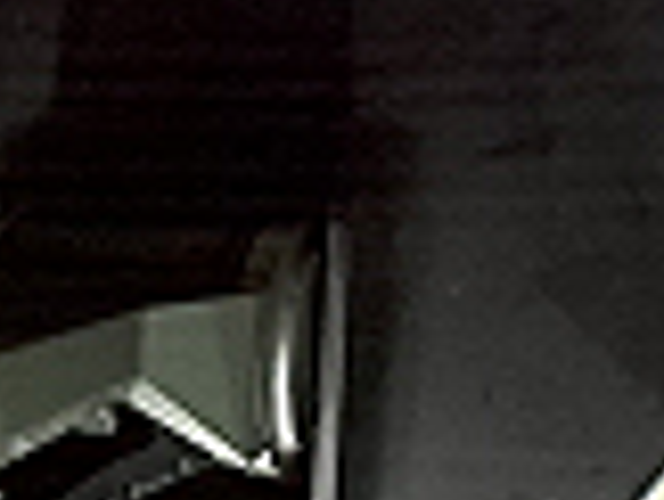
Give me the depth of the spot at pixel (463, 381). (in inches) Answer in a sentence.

Relative to the camera, the spot at pixel (463, 381) sits at a depth of 15.9 inches.

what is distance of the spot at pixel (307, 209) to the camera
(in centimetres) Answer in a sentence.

The spot at pixel (307, 209) lies at roughly 41.9 centimetres from the camera.

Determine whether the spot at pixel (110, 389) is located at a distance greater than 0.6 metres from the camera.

no

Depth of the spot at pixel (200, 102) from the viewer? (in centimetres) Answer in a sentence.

From the lens, the spot at pixel (200, 102) is about 44.4 centimetres away.

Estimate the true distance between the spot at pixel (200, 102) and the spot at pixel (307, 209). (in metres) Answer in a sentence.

The vector from the spot at pixel (200, 102) to the spot at pixel (307, 209) has a length of 0.096 metres.

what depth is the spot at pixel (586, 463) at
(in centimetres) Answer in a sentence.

Relative to the camera, the spot at pixel (586, 463) sits at a depth of 39.5 centimetres.

